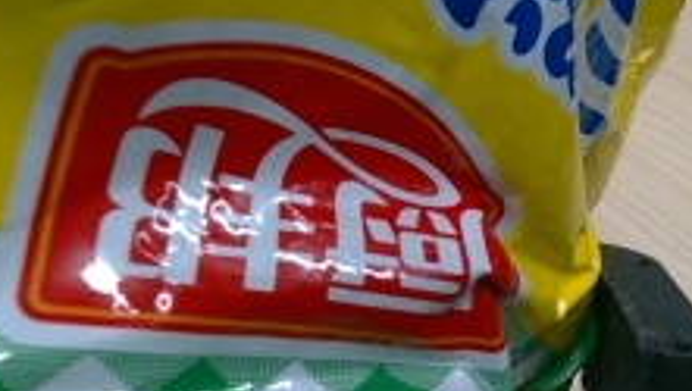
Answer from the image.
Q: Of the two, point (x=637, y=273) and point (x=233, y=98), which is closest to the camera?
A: Going with point (x=233, y=98).
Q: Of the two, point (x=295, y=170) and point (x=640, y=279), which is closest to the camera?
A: Going with point (x=295, y=170).
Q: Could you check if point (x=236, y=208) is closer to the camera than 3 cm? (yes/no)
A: no
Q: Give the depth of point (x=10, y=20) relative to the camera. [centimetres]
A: Depth: 5.9 cm.
